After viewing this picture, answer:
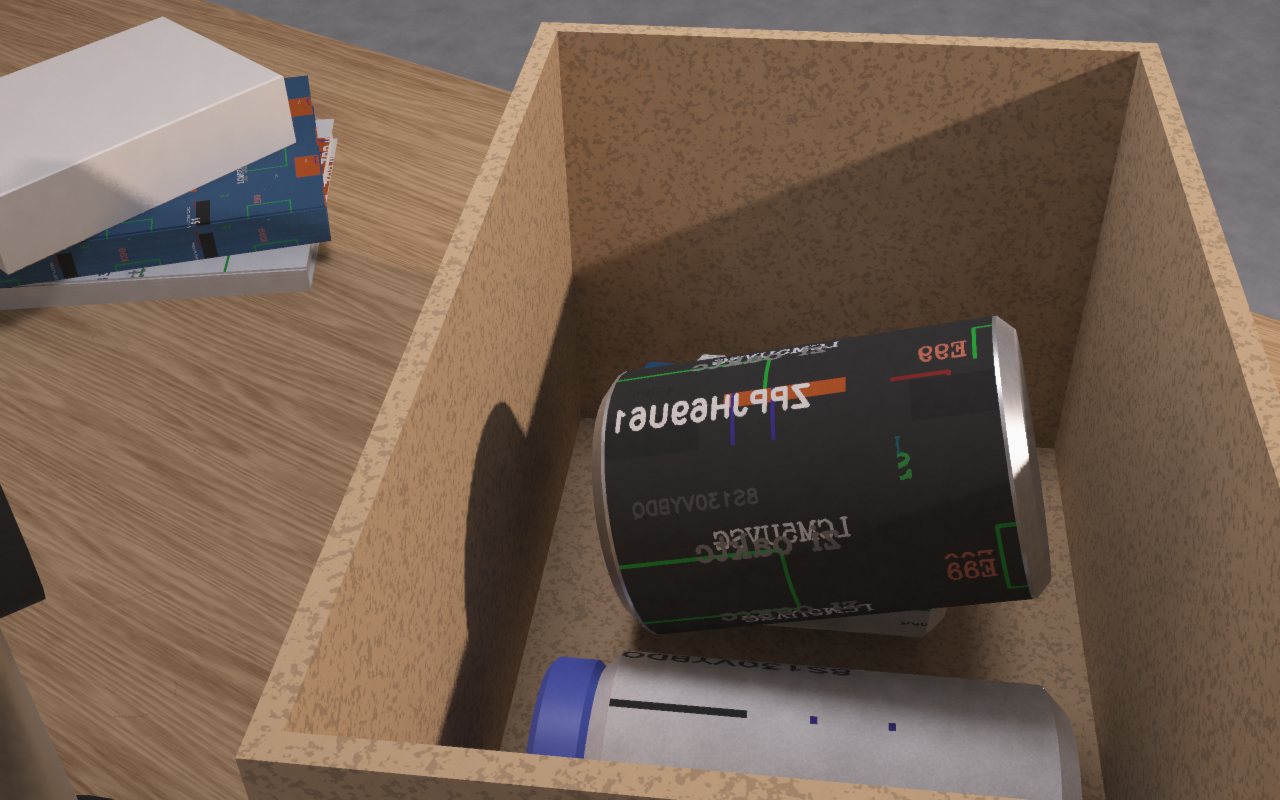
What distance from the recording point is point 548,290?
1.599ft

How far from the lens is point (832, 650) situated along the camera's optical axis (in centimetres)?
48.2

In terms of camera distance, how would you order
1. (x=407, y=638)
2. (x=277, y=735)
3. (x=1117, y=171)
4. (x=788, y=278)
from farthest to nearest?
(x=788, y=278) → (x=1117, y=171) → (x=407, y=638) → (x=277, y=735)

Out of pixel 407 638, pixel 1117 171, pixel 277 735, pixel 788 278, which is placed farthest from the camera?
pixel 788 278

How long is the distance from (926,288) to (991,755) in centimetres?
21.1

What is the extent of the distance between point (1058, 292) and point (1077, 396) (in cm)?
3.8

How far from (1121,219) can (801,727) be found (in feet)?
0.69

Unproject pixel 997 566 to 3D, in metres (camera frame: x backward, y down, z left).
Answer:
(-0.348, 0.040, -0.087)

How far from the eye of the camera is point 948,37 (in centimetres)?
46.3

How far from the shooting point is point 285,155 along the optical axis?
693 mm

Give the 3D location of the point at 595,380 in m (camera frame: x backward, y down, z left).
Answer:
(-0.566, -0.008, 0.018)

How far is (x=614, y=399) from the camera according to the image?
380 mm

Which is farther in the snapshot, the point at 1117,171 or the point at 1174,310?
the point at 1117,171

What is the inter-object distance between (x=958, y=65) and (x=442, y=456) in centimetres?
22.3

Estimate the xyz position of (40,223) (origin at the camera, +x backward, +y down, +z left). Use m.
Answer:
(-0.617, -0.076, 0.259)

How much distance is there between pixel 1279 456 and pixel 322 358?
1.370 feet

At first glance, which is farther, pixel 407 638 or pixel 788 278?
pixel 788 278

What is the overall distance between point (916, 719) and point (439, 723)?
0.401 feet

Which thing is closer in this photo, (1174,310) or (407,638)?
(407,638)

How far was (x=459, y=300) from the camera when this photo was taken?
36.3 centimetres

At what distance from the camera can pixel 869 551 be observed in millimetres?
352

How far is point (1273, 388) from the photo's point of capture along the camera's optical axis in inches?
12.66

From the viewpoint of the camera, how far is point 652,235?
51.9 centimetres
